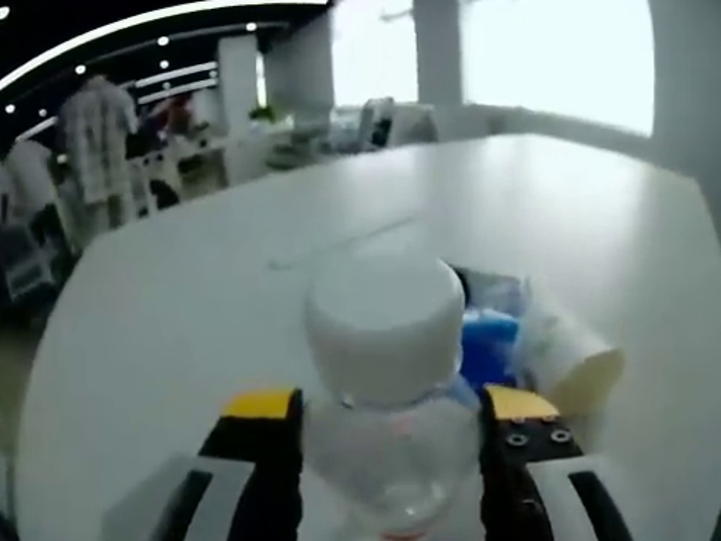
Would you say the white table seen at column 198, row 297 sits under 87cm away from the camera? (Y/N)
Y
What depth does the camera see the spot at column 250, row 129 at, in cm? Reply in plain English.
The depth is 298cm.
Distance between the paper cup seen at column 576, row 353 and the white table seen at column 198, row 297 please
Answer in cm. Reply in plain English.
Close to 43cm.
